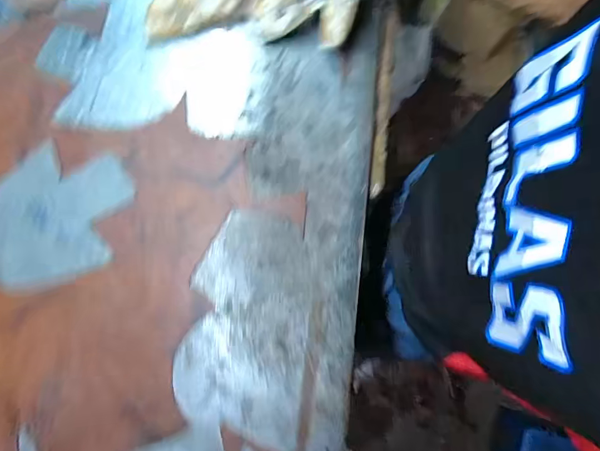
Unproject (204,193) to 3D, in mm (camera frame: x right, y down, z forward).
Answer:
(-132, -43, 546)

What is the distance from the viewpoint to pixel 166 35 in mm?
610

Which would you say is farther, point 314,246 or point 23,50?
point 23,50

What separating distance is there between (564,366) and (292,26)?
534 millimetres

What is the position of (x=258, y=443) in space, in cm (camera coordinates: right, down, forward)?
(-5.0, 26.9, 45.9)

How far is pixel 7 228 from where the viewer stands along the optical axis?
0.52 meters

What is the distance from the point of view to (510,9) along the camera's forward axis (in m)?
0.42

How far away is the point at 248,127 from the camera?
56.5 cm

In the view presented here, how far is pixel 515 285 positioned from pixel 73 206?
1.761 ft

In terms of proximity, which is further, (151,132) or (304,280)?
(151,132)

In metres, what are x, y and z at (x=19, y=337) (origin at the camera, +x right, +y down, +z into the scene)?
(-0.358, 0.145, 0.505)

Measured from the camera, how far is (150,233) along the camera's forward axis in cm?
54.2

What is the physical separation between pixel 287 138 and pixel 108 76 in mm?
288

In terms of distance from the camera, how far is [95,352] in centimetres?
50.1

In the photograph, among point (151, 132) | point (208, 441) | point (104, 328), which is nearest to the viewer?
point (208, 441)

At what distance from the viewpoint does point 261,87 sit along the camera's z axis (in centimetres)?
57.8

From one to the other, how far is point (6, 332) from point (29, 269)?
0.278 feet

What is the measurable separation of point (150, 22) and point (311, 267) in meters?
0.45

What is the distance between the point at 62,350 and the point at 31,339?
0.04 meters

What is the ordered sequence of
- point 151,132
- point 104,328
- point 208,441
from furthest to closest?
point 151,132 → point 104,328 → point 208,441

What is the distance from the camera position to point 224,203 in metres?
0.54

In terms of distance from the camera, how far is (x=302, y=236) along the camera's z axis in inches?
20.70
